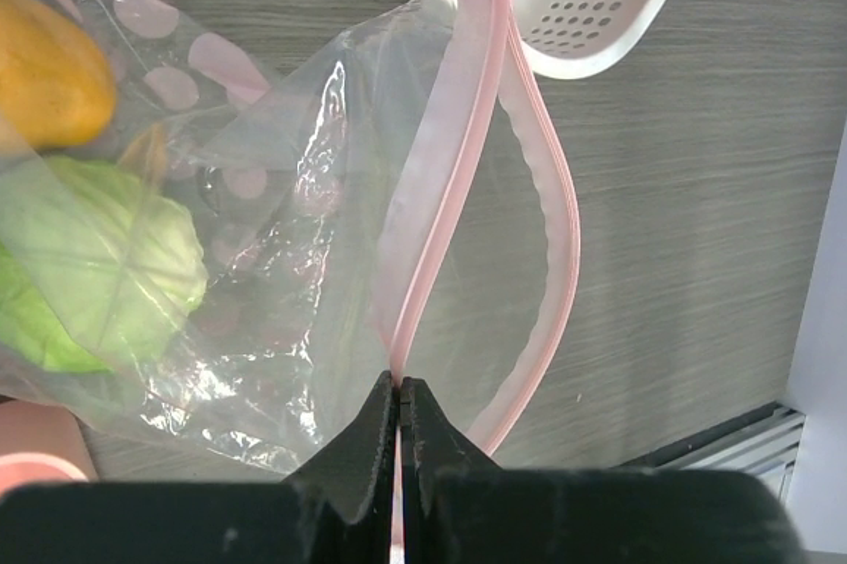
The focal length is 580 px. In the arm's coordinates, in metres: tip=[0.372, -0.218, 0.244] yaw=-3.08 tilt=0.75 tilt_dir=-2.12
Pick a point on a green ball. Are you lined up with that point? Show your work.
Green ball: at (78, 280)
Spot straight below the gripper: (230, 250)
Gap right in the picture ≈ -0.076 m
Gap up in the picture ≈ 0.002 m
Picture right, in the arm's axes = (cos(yaw), sin(yaw)) = (cos(-3.08), sin(-3.08)) = (-0.998, -0.062)
Picture up, in the arm's axes = (-sin(yaw), cos(yaw)) = (0.062, -0.998)
Move = gap right × picture right + gap up × picture up = -0.076 × (-0.998, -0.062) + 0.002 × (0.062, -0.998) = (0.076, 0.003) m
Target = tip + move = (0.372, -0.218) + (0.076, 0.003) = (0.448, -0.215) m
Distance to move = √(0.076² + 0.003²) = 0.076 m
Lined up (within 0.02 m)? 0.076 ≥ 0.02, so no
